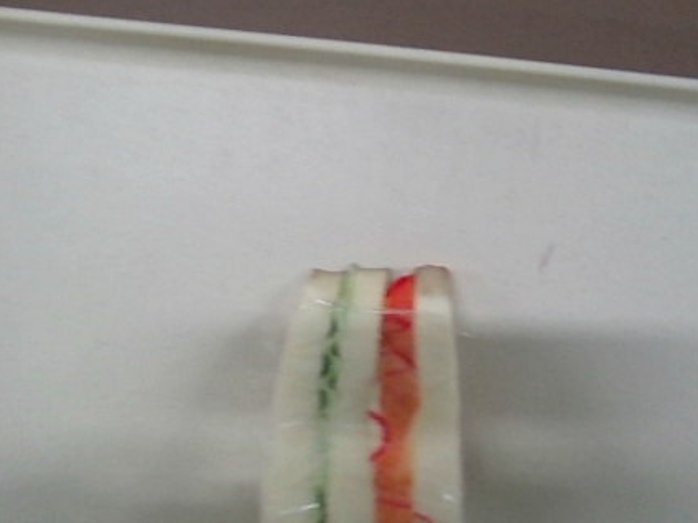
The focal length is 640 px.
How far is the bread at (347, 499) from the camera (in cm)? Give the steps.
Physical span ≈ 5.0 cm
Edges: (261, 497), (464, 503)
Apparent span = √((464 - 261)² + (503 - 497)²) = 203 px
Distance from the camera = focal length × physical span / apparent span = 640 × 5.0 / 203 = 15.8 cm
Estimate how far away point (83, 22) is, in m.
0.20
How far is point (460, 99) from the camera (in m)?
0.20
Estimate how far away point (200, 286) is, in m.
0.21
